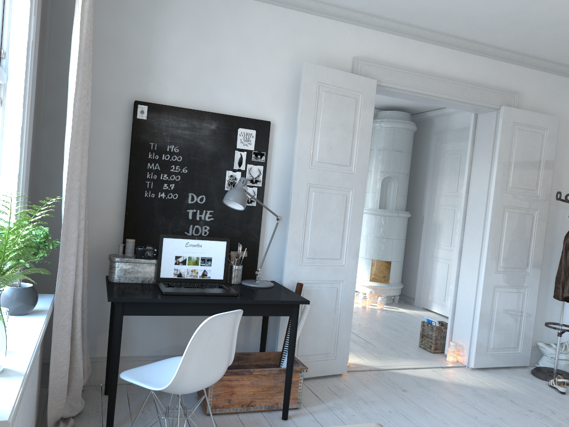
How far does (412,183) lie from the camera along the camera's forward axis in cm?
750

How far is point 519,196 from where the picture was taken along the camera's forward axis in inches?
174

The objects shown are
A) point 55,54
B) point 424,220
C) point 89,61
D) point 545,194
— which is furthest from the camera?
point 424,220

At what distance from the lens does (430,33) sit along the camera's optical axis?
395cm

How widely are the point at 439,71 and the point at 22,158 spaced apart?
3.25m

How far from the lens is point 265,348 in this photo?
3.76 metres

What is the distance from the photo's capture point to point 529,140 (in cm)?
441

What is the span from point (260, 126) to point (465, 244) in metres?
2.33

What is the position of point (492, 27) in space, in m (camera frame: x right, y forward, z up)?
(1.59, 3.78, 1.49)

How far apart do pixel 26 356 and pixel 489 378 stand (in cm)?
377

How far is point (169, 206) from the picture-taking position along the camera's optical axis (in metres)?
3.36

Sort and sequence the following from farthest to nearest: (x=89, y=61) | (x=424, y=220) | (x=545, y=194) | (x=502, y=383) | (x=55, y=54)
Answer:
1. (x=424, y=220)
2. (x=545, y=194)
3. (x=502, y=383)
4. (x=55, y=54)
5. (x=89, y=61)

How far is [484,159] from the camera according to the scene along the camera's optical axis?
447 cm

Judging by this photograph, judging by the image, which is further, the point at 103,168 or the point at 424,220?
the point at 424,220

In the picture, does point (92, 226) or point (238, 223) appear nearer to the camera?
point (92, 226)

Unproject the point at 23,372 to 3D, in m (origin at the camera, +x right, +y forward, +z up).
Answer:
(-0.80, 1.52, -0.46)

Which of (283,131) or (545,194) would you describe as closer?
(283,131)

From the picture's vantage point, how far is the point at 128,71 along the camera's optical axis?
10.7 ft

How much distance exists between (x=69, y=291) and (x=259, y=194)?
5.01ft

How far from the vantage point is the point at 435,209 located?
6.86 meters

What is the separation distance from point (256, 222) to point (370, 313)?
3.27 metres

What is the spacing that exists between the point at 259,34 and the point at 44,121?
1.58 m

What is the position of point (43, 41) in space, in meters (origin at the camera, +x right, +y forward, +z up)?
(-1.38, 2.81, 1.03)
